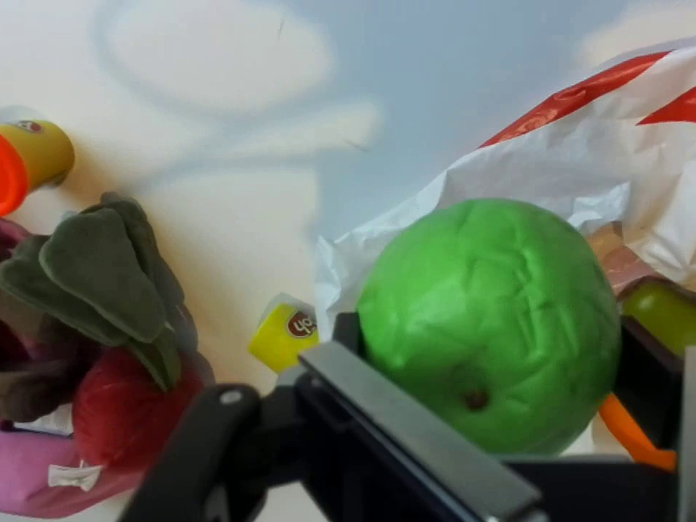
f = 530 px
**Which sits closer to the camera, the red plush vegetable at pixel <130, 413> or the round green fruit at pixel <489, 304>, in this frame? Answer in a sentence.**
The round green fruit is the nearer one.

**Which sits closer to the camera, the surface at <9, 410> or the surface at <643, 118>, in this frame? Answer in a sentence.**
The surface at <643, 118> is the nearer one.

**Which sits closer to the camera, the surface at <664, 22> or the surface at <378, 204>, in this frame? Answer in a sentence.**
The surface at <664, 22> is the nearer one.

